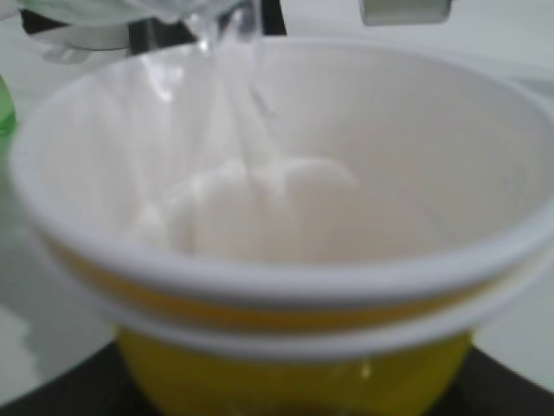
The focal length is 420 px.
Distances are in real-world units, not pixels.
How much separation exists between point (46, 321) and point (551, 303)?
7.55 inches

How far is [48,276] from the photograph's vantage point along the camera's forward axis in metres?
0.177

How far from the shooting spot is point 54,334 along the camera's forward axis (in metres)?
0.156

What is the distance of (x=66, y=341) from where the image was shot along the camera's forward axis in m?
0.154

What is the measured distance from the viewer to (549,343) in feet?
0.500

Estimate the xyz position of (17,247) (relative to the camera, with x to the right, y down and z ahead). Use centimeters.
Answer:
(-11.6, 2.4, 19.2)

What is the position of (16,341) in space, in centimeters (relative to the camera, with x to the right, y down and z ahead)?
(-9.4, 5.3, 15.4)

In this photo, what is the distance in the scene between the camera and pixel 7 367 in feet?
0.481

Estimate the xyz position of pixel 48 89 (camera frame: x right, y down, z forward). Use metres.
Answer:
(-0.156, -0.071, 0.295)

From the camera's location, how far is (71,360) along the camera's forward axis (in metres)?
0.148

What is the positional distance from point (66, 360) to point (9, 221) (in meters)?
0.090

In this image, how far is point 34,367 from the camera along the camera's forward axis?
0.147 meters

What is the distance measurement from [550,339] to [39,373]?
0.587 feet

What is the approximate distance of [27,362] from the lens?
0.485 ft

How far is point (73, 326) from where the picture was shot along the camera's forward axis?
0.520ft
